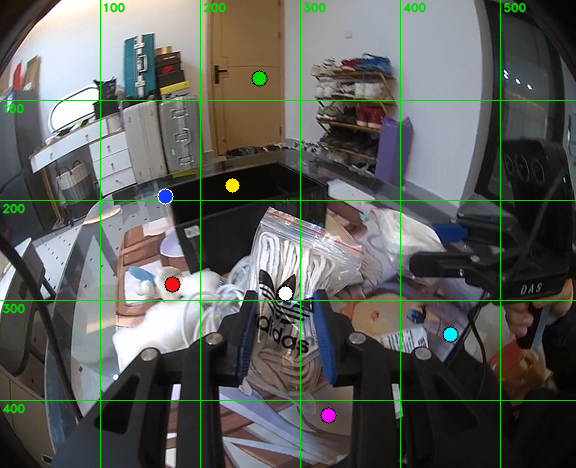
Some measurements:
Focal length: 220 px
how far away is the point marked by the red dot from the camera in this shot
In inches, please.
7.6 inches or so.
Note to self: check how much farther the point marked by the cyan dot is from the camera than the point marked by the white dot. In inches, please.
Around 1.3 inches, I think.
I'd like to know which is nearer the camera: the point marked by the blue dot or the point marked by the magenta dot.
The point marked by the magenta dot is nearer.
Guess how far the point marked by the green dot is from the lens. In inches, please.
That's 79.2 inches.
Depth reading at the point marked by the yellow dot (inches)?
Close to 12.1 inches.
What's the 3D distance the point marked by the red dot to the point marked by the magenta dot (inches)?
Close to 7.0 inches.
